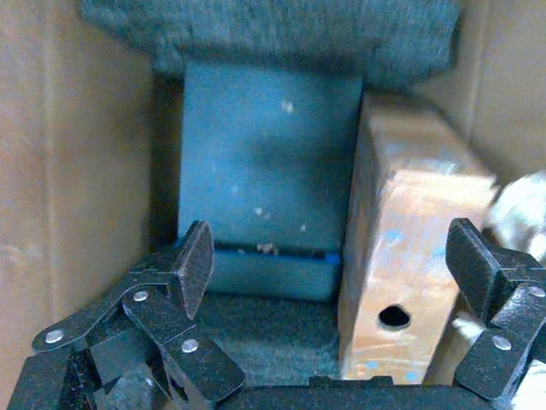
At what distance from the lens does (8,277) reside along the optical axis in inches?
9.05

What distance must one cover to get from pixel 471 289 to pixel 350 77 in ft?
0.809

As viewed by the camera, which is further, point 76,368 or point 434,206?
point 434,206

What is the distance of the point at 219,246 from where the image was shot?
362mm

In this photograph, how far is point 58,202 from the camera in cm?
26.3

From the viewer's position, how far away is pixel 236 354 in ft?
0.923

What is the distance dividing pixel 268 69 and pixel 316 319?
21.9 cm

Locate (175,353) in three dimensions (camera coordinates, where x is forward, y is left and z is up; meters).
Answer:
(0.081, 0.021, -0.032)

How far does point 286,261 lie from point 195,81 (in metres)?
0.179

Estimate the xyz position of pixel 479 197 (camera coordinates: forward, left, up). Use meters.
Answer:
(0.176, -0.102, 0.004)

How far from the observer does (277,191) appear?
35.2 cm

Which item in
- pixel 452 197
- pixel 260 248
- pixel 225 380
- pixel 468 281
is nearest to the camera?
pixel 225 380

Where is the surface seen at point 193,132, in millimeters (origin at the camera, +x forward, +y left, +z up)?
(345, 71, 65)

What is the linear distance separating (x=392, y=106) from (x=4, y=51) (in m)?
0.250

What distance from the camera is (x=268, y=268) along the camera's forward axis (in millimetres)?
344

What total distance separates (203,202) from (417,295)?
8.68 inches

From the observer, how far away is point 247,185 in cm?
35.3

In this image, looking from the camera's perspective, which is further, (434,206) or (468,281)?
(434,206)

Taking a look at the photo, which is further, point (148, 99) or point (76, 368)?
point (148, 99)

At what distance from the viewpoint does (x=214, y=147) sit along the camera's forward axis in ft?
1.138

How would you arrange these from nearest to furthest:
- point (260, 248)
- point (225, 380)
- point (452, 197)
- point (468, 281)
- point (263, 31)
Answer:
point (225, 380) → point (468, 281) → point (452, 197) → point (263, 31) → point (260, 248)

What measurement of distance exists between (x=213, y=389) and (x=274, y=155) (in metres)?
0.285

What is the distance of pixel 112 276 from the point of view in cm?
33.5
